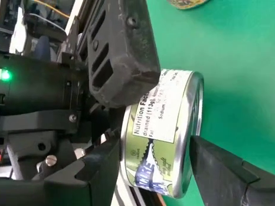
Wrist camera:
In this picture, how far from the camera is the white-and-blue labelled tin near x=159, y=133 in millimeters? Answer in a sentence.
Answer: The white-and-blue labelled tin near x=159, y=133 appears at a camera distance of 98 millimetres.
